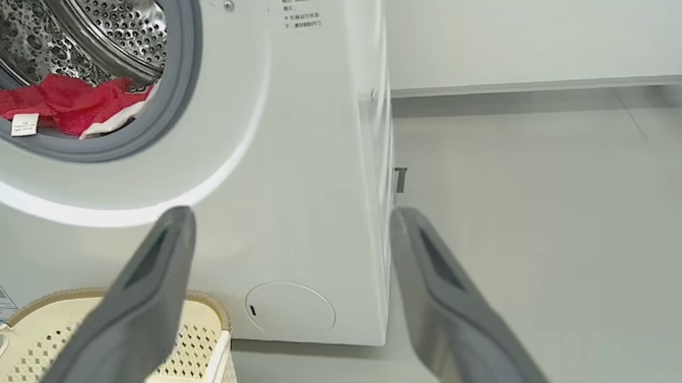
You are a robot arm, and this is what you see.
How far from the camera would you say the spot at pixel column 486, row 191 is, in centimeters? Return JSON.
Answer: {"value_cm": 80.7}
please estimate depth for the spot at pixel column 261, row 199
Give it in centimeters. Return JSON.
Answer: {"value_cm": 45.3}
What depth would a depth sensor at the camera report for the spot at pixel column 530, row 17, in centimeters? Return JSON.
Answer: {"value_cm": 88.0}
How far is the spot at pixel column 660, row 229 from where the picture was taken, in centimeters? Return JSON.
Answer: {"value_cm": 70.5}
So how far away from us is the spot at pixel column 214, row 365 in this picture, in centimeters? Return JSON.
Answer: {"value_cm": 41.8}
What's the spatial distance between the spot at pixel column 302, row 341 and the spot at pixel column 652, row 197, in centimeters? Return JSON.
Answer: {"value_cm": 52.8}
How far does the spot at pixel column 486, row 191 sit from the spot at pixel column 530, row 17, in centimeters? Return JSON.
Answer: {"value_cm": 31.2}
